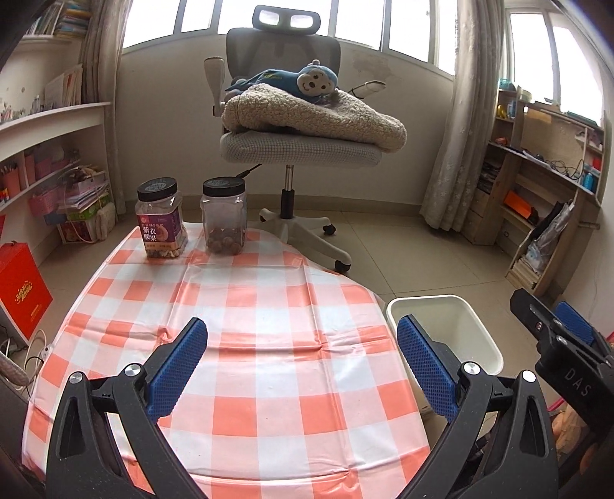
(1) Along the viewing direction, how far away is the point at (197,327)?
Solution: about 9.9 centimeters
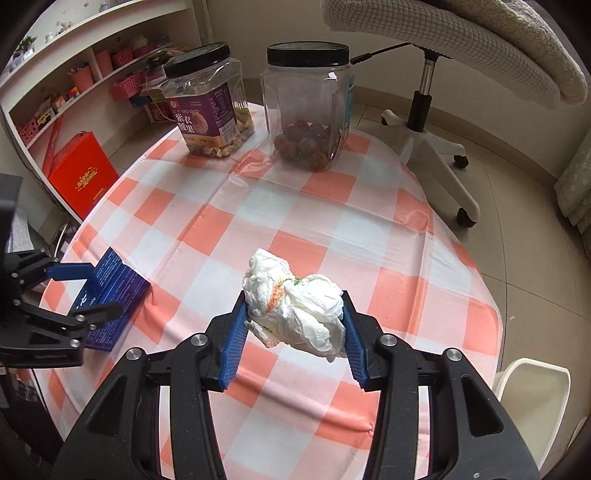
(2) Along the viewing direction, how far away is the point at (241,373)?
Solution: about 16.6 centimeters
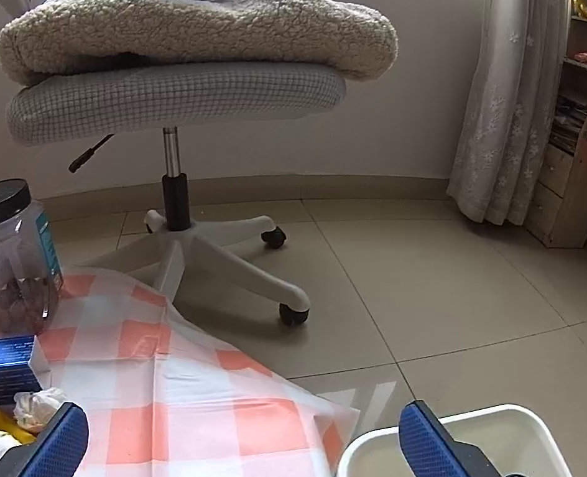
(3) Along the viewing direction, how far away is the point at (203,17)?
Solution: about 38.9 centimeters
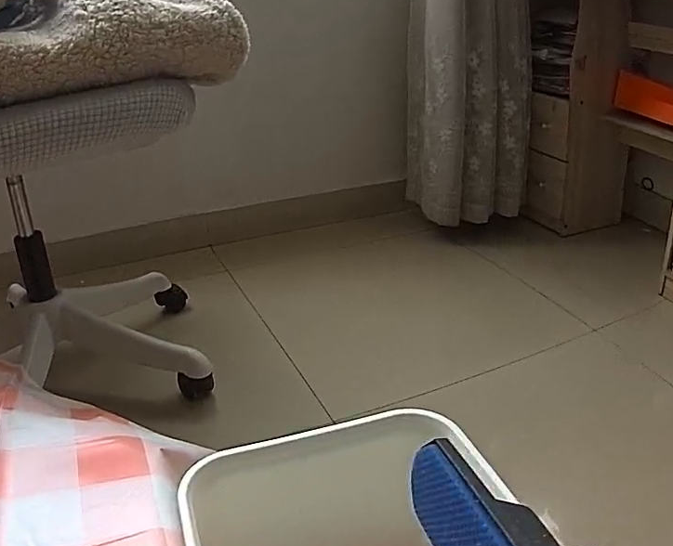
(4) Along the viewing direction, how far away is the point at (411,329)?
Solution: about 109.6 centimeters
